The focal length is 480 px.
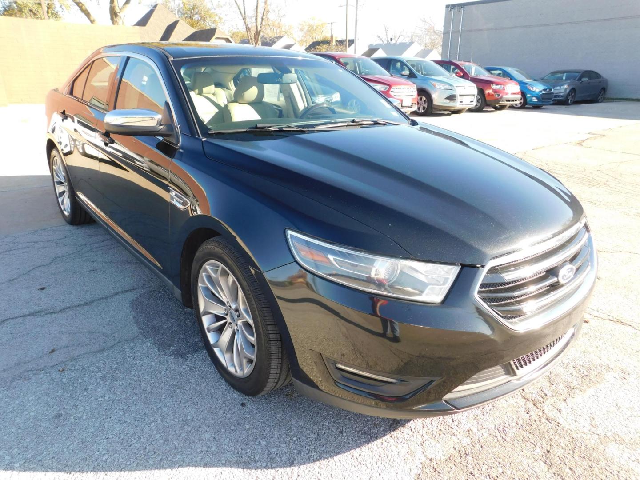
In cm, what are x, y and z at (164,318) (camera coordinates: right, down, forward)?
(-100, 51, 309)

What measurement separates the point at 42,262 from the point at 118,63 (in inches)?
67.6

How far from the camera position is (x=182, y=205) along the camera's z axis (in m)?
2.49

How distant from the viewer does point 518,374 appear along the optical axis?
198 centimetres

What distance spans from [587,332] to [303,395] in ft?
6.45

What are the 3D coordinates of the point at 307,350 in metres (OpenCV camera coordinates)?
(-0.05, 0.44, 1.92)

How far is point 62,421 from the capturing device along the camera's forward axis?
7.26ft

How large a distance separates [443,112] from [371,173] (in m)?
13.9

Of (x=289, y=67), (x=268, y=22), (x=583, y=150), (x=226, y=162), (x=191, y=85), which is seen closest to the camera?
(x=226, y=162)

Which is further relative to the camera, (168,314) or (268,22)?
(268,22)

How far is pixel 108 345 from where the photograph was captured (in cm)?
280

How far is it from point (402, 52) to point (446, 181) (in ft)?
180

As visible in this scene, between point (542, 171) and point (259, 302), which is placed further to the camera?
point (542, 171)

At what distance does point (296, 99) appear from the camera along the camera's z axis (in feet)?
11.0

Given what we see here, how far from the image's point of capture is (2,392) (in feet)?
7.82

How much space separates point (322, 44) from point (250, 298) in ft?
215

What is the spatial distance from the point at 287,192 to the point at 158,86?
1421 millimetres

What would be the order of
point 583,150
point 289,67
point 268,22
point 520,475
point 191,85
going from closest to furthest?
point 520,475, point 191,85, point 289,67, point 583,150, point 268,22

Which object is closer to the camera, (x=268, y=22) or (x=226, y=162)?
(x=226, y=162)

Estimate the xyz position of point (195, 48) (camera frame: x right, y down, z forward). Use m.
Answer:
(-0.85, -1.31, 3.27)

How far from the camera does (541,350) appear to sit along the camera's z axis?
206 cm

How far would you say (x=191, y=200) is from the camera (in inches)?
94.8

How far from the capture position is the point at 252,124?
9.38 ft
